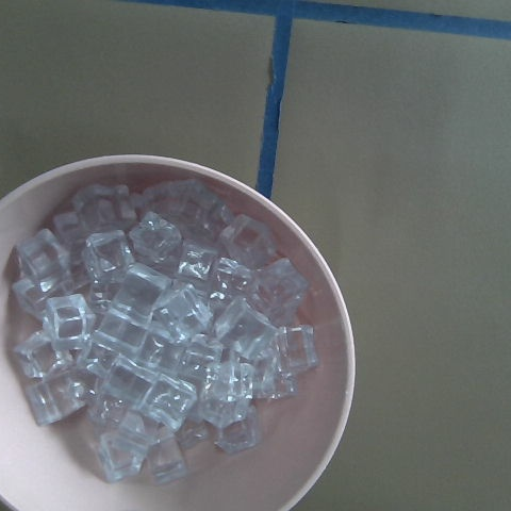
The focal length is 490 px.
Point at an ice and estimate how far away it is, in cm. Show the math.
Location: (248, 242)
Endpoints: (231, 223), (268, 261)
Apparent size = √((268 - 231)² + (261 - 223)²) = 53 px
True size ≈ 2.9 cm
Depth = focal length · true size / apparent size = 490 · 2.9 / 53 = 26.8 cm
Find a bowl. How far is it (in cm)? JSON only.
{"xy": [35, 467], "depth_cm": 26.8}
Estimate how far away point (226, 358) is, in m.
0.27
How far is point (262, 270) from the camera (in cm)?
27.1
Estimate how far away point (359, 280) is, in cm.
32.0
